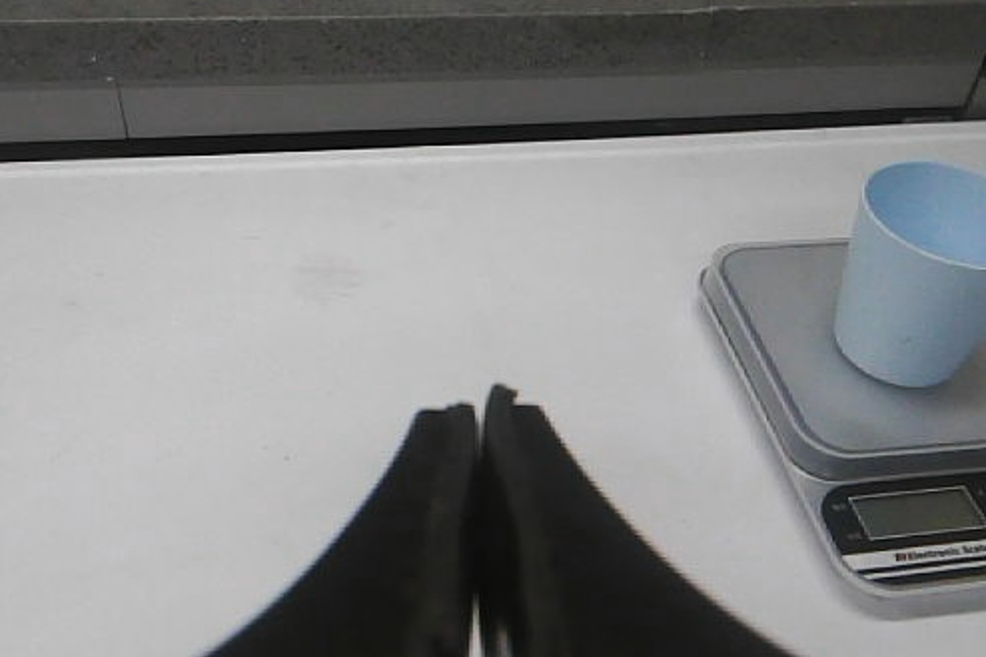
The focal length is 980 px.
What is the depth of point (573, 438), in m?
0.46
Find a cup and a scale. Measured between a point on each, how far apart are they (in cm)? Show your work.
Cup: at (943, 280), depth ≈ 39.9 cm
Scale: at (961, 494), depth ≈ 42.5 cm
Difference across the image ≈ 9.5 cm
Depth difference = 42.5 - 39.9 = 2.6 cm
Distance = √(difference across the image² + depth difference²) = √(9.5² + 2.6²) = 9.8 cm
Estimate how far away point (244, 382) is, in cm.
48.2
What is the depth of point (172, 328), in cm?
51.0
